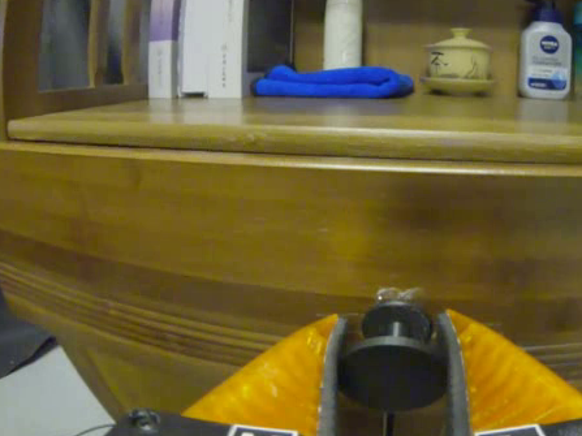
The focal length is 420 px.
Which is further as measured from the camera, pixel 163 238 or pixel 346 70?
pixel 346 70

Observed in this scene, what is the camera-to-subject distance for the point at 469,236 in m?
0.140

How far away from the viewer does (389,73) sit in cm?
33.9

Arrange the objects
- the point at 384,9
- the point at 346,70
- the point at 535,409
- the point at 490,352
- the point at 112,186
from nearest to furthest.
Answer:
the point at 535,409 < the point at 490,352 < the point at 112,186 < the point at 346,70 < the point at 384,9

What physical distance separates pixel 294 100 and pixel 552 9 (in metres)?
0.330

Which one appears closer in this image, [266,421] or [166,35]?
[266,421]

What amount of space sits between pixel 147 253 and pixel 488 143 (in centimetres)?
15.4

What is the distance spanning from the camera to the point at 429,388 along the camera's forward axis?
113 mm

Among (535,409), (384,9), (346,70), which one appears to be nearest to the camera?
(535,409)

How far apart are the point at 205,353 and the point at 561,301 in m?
0.162

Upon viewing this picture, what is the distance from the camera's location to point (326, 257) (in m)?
0.158

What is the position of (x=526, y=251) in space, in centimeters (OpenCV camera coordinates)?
(8.4, 1.7, 13.6)

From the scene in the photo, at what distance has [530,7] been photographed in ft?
1.243

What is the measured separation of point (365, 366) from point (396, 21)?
18.38 inches

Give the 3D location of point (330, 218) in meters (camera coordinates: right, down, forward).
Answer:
(0.014, 0.000, 0.152)

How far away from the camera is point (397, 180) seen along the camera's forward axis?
14.1 centimetres

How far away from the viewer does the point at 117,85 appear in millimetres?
351

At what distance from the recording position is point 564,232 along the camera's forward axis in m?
0.129

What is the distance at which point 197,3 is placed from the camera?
1.126 feet

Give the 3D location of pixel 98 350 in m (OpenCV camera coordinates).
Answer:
(-0.124, 0.097, 0.226)

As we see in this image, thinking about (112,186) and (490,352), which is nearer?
(490,352)

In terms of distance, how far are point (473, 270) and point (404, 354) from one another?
0.051 meters

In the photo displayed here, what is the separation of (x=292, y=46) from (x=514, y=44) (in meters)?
0.279
